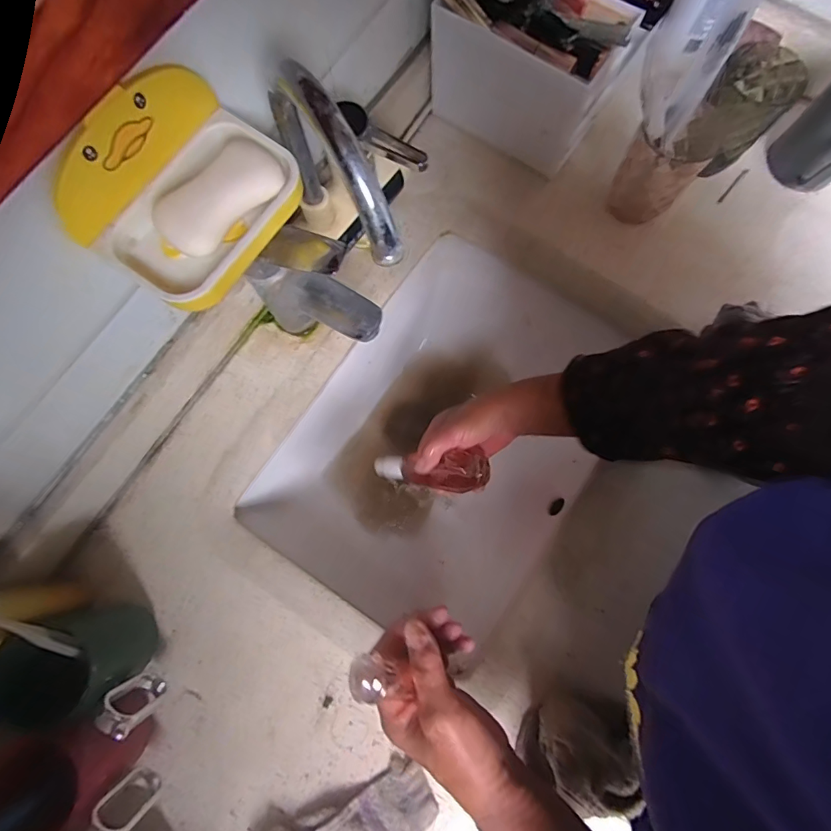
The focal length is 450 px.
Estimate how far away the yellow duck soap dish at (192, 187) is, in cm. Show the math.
Edges: (85, 116), (257, 257)
True size ~ 14.5 cm
Apparent size = sqrt((257 - 85)**2 + (257 - 116)**2) = 222 px
Distance from the camera = focal length * true size / apparent size = 450 * 14.5 / 222 = 29.4 cm
